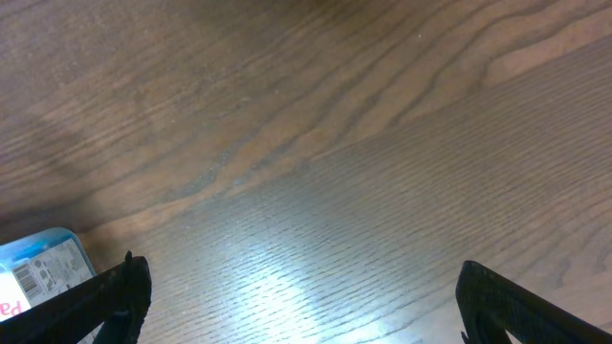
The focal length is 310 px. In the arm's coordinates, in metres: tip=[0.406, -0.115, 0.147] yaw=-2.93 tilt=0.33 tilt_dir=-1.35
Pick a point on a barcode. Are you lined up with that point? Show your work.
Barcode: at (22, 272)
Spot straight below the gripper: (305, 194)
Error right in the image ≈ -0.190 m
Error up in the image ≈ -0.045 m
Image right, in the arm's axes = (cos(yaw), sin(yaw)) = (cos(-2.93), sin(-2.93)) = (-0.978, -0.210)
Image up, in the arm's axes = (-sin(yaw), cos(yaw)) = (0.210, -0.978)
Move = error right · image right + error up · image up = -0.190 · (-0.978, -0.210) + (-0.045) · (0.210, -0.978) = (0.176, 0.084) m
Goal = tip + move = (0.406, -0.115) + (0.176, 0.084) = (0.582, -0.031) m
Length of the move = √(0.176² + 0.084²) = 0.195 m
Lined up (within 0.02 m)? 0.195 ≥ 0.02, so no
